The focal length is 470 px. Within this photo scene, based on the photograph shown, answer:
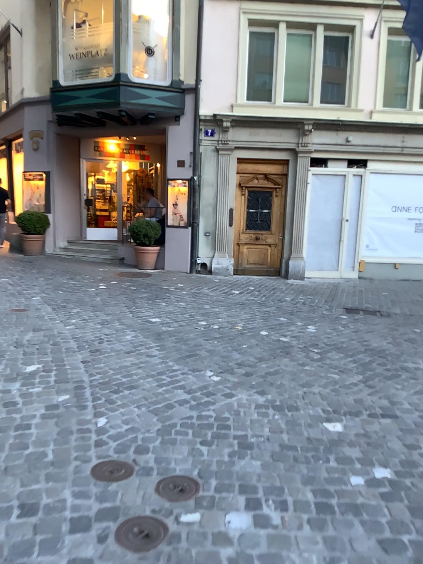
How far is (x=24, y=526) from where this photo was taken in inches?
70.2

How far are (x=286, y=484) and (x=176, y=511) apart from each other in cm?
54

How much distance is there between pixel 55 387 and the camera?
3170mm

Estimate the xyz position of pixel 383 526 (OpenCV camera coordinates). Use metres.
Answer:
(0.69, 1.01, 1.88)

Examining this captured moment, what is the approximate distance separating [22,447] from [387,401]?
230cm

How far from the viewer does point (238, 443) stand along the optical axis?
8.23 ft

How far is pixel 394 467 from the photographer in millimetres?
2322

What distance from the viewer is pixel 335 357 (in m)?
4.17

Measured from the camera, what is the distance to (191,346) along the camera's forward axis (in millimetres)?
4355

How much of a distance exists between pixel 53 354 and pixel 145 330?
115cm

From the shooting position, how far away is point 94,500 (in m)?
1.97

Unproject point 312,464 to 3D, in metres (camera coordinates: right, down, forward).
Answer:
(0.51, 0.94, 2.32)

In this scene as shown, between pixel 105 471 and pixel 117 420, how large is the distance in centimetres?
54

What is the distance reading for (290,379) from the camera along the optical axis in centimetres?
356

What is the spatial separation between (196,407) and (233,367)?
87cm

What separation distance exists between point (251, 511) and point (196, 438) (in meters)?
0.66

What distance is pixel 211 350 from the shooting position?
4.24 m

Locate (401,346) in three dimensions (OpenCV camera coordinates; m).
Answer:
(1.87, 0.69, 4.58)
